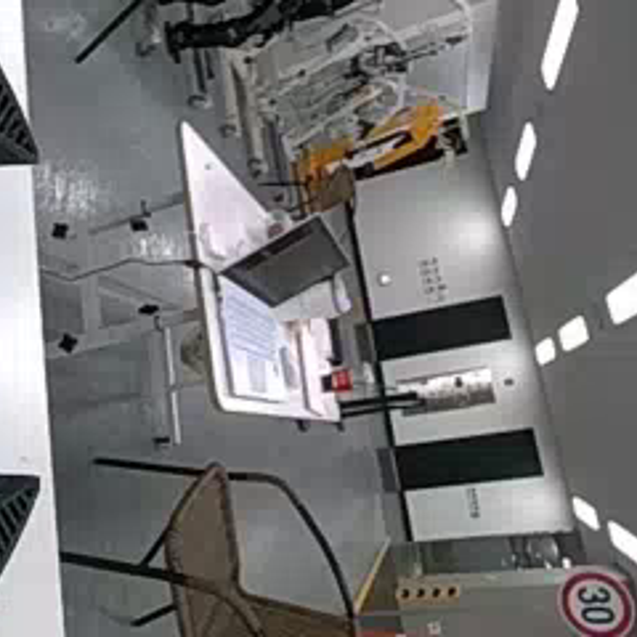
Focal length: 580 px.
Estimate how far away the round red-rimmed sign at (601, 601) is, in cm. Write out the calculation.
Actual size: about 46.4 cm
Edge pixels: (561, 601), (635, 601)
Size in the image = 635 - 561 = 74 px
Depth = focal length * actual size / size in the image = 580 * 46.4 / 74 = 363.7 cm
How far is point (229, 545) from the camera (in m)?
1.655
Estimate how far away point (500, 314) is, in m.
8.491
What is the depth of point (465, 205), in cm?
828.3
